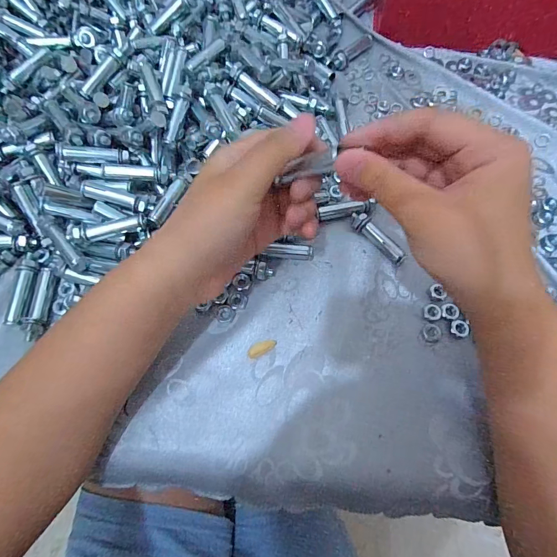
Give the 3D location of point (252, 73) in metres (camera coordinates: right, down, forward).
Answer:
(-0.022, -0.172, 0.304)

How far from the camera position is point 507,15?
367mm

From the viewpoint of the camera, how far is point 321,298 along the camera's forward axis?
28.0 centimetres

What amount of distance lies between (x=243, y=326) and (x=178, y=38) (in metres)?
0.274

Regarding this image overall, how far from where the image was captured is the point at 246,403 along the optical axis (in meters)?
0.252

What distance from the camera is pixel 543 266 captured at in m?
0.287

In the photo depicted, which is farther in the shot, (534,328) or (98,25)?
(98,25)

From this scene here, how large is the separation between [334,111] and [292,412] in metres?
0.267

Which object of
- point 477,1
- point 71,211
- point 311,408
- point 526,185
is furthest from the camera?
point 477,1

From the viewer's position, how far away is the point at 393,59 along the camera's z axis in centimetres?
37.2

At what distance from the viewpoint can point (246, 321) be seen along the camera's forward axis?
0.896 feet

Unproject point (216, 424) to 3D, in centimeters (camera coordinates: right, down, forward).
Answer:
(-4.2, 9.9, 24.7)

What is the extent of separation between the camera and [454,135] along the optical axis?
0.564 feet

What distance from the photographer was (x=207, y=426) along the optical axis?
0.808 ft

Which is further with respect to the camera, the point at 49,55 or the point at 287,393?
the point at 49,55

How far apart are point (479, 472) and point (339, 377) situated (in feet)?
0.349

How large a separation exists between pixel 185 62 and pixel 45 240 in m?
0.184

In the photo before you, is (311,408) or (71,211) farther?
(71,211)

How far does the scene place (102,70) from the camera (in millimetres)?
308

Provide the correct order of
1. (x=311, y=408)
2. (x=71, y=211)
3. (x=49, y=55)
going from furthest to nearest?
(x=49, y=55) → (x=71, y=211) → (x=311, y=408)

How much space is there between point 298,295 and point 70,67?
287mm

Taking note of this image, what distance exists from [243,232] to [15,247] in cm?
19.7

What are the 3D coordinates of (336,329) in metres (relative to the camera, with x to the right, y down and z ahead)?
(0.043, 0.038, 0.271)
